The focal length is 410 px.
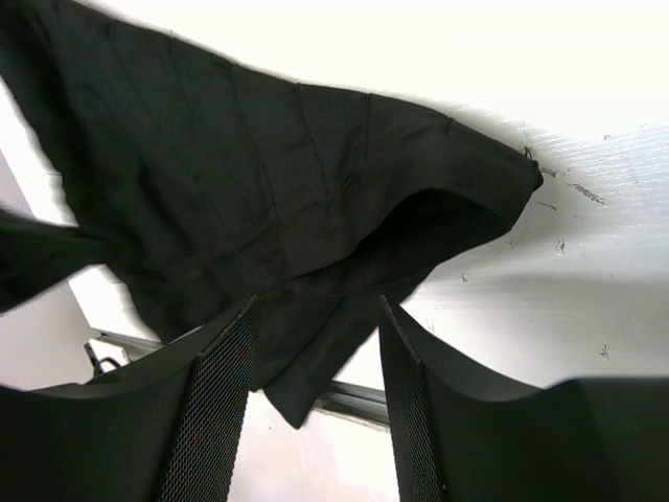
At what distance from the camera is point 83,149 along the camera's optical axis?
1.325 ft

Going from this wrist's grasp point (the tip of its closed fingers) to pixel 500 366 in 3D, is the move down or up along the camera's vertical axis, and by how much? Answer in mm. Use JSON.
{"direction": "down", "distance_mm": 45}

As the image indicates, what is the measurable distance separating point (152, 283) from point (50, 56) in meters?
0.23

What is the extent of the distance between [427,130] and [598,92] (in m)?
0.07

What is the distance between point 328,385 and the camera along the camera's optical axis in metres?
0.34

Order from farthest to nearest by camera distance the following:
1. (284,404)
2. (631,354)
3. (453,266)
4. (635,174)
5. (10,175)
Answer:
(10,175), (284,404), (453,266), (631,354), (635,174)

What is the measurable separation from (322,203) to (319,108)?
2.19 inches

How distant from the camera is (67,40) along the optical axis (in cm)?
35.1

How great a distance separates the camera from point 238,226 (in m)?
0.32

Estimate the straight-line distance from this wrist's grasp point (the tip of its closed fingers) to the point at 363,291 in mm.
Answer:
118

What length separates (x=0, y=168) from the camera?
0.76 meters

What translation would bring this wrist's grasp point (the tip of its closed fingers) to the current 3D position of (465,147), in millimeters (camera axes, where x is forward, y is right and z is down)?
(27, 63, -64)

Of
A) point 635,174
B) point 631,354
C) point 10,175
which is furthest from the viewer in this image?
point 10,175

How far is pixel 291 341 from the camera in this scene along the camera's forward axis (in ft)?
1.10

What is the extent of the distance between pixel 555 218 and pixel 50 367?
0.96 m

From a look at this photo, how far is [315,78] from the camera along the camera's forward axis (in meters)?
0.23

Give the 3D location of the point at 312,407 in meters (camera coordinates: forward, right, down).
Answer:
(0.364, -0.020, 0.134)

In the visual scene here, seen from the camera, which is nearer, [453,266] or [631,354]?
[631,354]

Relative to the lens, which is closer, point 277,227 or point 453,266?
point 453,266

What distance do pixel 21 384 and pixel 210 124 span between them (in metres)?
0.79

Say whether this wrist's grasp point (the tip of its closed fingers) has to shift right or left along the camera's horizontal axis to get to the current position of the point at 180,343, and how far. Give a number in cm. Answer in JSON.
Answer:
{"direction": "left", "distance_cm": 3.0}

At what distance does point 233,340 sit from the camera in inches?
4.36

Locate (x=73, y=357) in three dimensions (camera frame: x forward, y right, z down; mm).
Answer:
(848, -547, 209)

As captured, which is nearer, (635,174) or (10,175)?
(635,174)

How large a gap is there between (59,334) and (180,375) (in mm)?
933

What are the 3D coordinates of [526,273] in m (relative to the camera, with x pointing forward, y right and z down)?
(0.200, 0.094, 0.008)

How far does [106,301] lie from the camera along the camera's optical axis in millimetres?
671
